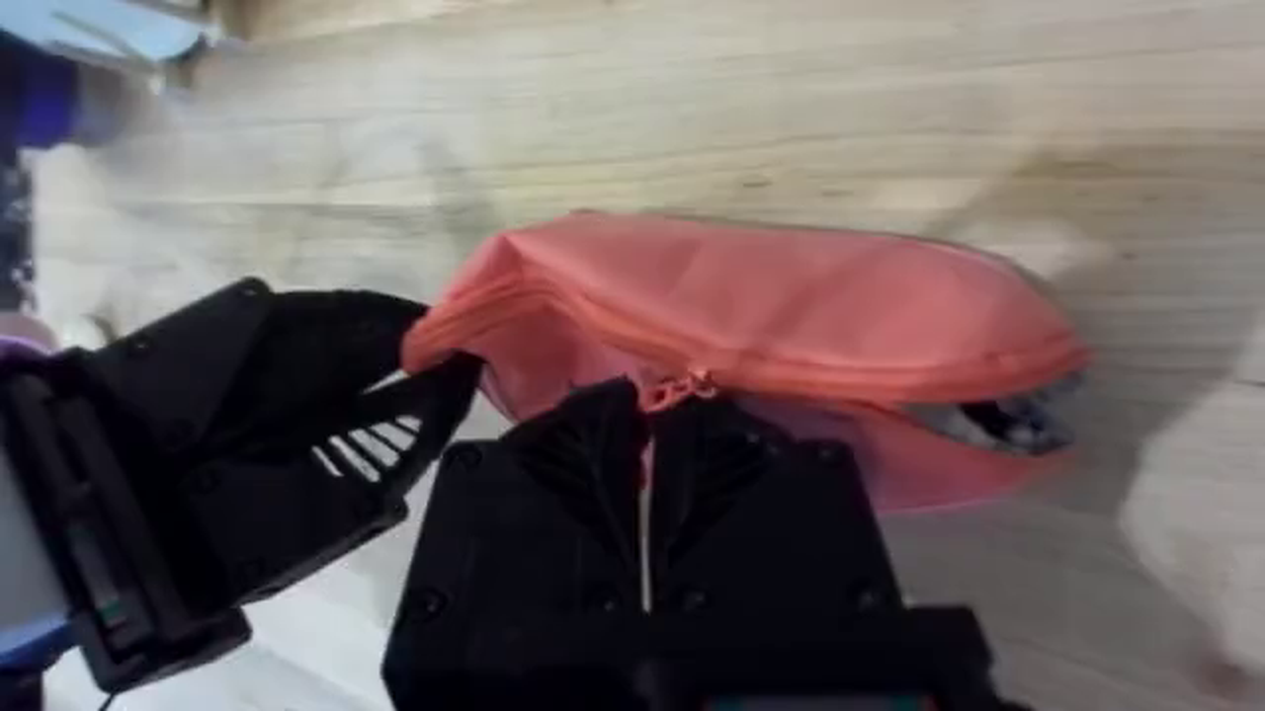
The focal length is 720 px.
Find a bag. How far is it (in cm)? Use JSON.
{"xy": [793, 315], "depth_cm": 20.2}
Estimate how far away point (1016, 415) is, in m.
0.22
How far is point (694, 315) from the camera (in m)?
0.21
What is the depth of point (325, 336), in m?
0.23
